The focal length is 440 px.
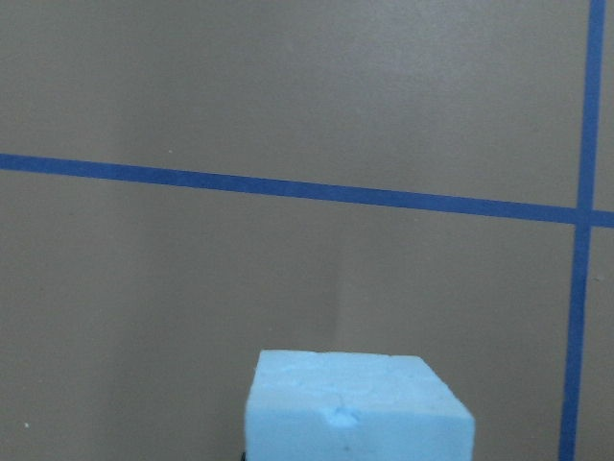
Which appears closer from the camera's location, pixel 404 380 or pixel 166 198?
pixel 404 380

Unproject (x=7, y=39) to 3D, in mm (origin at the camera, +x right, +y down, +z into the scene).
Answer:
(-196, -123, 287)

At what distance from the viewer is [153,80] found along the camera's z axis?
28.5cm

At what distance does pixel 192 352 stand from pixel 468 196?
20.2 centimetres

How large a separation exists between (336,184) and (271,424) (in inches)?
7.05

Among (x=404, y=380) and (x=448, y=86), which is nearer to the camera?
(x=404, y=380)

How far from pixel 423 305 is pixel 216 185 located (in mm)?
152

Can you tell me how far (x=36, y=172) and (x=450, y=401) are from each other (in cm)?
27.9

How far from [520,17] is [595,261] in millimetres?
163

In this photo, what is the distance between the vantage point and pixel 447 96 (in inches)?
11.16

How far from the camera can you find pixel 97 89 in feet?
0.936

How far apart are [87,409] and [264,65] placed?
0.811 feet

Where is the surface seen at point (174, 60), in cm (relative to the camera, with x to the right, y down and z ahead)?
(-8.6, -10.9, 28.5)

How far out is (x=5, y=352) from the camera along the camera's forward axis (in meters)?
0.283

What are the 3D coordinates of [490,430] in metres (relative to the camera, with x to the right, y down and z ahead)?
(0.115, 0.127, 0.278)

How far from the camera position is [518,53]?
0.931 ft

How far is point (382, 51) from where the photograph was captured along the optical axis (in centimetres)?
28.5

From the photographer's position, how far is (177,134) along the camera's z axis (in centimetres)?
28.4

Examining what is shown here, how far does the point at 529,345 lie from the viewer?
0.279 metres

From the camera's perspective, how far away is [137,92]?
0.935 ft

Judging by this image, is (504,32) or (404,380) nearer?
(404,380)
